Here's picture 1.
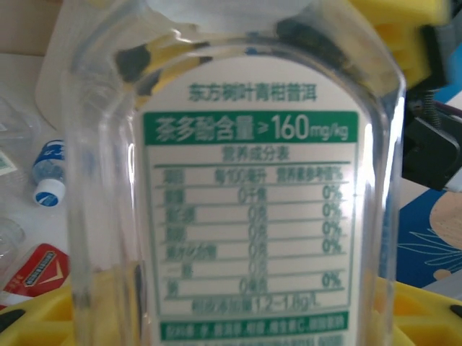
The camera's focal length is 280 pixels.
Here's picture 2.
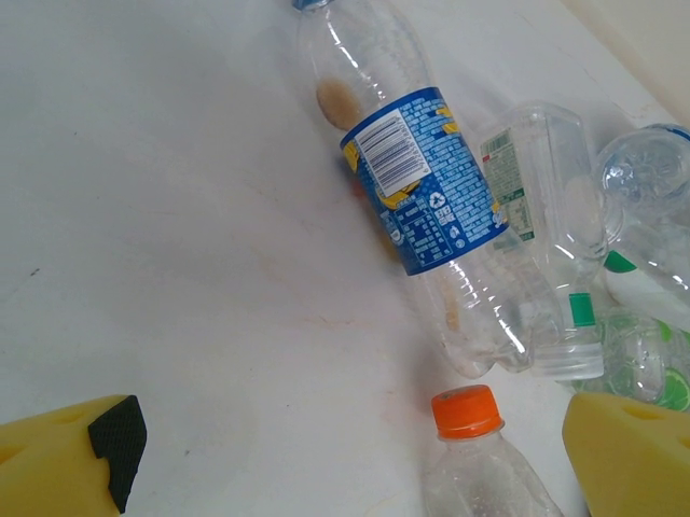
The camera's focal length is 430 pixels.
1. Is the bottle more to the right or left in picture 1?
left
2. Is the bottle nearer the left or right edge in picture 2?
right
